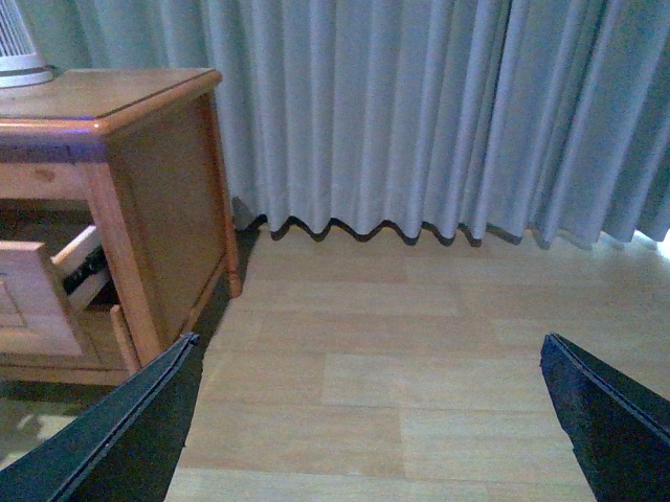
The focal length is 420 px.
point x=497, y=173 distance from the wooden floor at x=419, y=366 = 585 millimetres.
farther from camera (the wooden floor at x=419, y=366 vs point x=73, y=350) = The wooden floor at x=419, y=366.
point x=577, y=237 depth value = 1216 millimetres.
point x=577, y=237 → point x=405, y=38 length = 759 millimetres.
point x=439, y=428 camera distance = 691 millimetres.
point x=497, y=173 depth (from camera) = 1098 millimetres.
